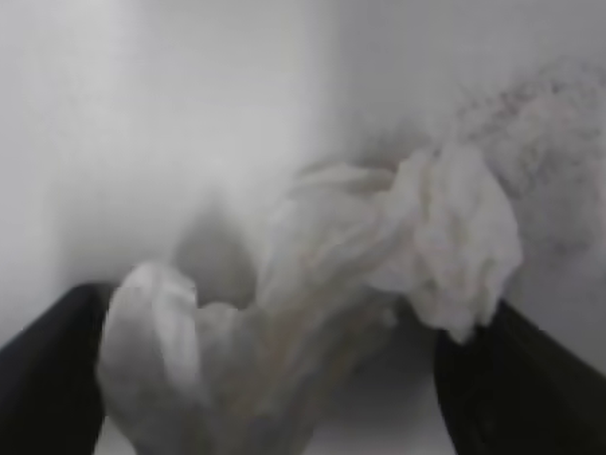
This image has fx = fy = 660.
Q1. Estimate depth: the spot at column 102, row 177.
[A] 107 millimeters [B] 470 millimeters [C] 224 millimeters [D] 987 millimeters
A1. A

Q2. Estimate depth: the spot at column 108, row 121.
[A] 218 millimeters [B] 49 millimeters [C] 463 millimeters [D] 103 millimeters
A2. D

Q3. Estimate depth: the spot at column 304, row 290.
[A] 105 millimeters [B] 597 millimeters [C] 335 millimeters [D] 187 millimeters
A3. A

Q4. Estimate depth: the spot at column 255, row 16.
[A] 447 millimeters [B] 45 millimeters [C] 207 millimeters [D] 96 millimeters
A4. D

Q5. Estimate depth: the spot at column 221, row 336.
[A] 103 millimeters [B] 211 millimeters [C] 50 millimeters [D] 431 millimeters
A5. A

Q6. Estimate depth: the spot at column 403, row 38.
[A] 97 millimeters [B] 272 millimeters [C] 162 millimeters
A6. A

